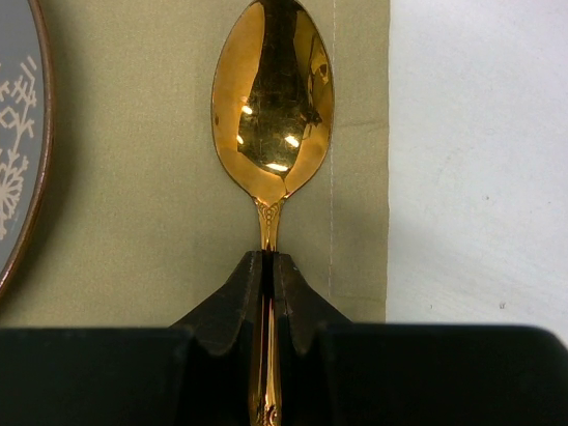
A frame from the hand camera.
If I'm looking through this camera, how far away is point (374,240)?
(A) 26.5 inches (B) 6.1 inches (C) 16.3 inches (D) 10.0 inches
B
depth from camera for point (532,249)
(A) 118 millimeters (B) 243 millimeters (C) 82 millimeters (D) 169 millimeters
D
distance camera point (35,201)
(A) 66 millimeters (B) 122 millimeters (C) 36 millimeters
B
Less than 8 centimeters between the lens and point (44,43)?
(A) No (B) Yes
A
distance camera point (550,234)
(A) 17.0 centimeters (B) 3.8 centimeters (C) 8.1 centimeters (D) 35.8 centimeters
A
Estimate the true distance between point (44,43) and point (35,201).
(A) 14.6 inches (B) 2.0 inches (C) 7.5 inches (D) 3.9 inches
B
